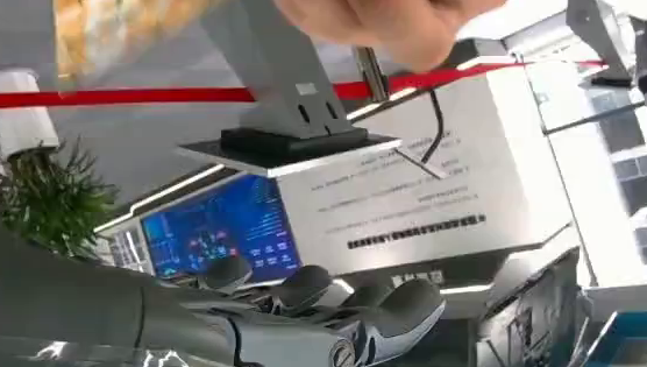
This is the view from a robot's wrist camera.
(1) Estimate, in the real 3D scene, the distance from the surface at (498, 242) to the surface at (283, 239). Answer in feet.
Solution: Approximately 9.1ft.
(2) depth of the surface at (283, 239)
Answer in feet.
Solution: Approximately 22.3ft.
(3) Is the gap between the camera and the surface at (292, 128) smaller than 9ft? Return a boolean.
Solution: True
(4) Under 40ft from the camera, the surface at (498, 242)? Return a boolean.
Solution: True
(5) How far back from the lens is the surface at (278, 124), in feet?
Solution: Approximately 3.8ft.
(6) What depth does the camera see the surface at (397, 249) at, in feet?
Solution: Approximately 19.4ft.
